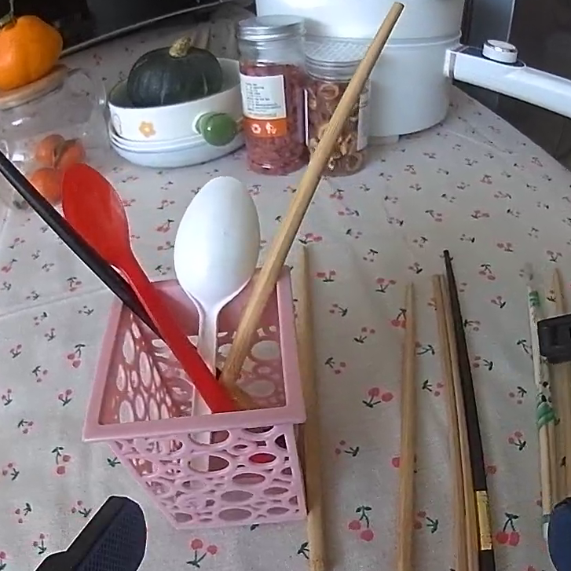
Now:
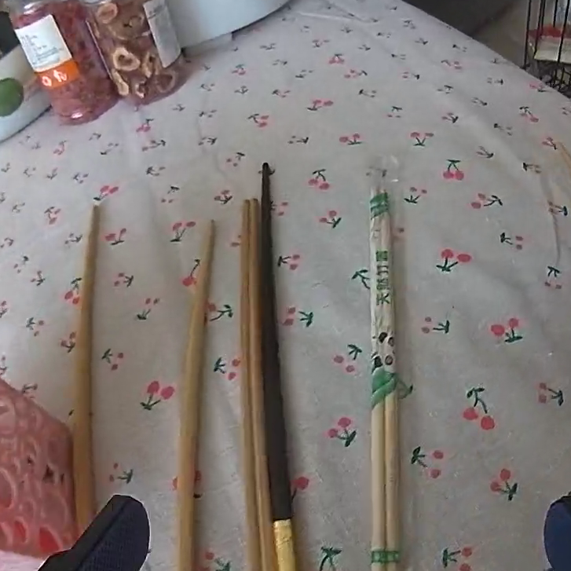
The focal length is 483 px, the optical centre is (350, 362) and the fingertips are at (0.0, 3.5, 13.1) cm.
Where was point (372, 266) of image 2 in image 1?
[532, 338]
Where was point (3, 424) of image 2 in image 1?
[261, 387]
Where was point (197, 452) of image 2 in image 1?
[414, 441]
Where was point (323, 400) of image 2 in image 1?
[503, 419]
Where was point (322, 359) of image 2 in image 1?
[501, 393]
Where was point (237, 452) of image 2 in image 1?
[444, 444]
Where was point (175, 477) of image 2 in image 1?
[396, 457]
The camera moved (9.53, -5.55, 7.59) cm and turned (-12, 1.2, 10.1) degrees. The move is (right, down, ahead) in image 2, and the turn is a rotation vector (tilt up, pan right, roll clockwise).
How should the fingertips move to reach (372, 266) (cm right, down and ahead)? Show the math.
Match in image 1: (532, 338)
Lens distortion: too large to triangulate
Estimated depth ≈ 22.6 cm
Right of the camera = (x - centre x) · depth / focal length = (372 - 350) · 22.6 / 483 = 1.0 cm
Down from the camera = (y - centre y) · depth / focal length = (266 - 362) · 22.6 / 483 = -4.5 cm
From the fingertips = (right, down, depth) - fingertips = (1.0, -4.5, 22.6) - (0.0, 3.5, 13.1) = (1.0, -8.0, 9.5) cm
Is that point where the fingertips would close? no
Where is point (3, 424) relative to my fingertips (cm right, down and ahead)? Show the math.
Match in image 1: (261, 387)
Lens distortion: too large to triangulate
Estimated depth ≈ 14.6 cm
Right of the camera ≈ -13.0 cm
Down from the camera ≈ 2.3 cm
From the fingertips = (right, down, depth) - fingertips = (-13.0, 2.3, 14.6) - (0.0, 3.5, 13.1) = (-13.0, -1.2, 1.5) cm
Is that point where the fingertips would close? no
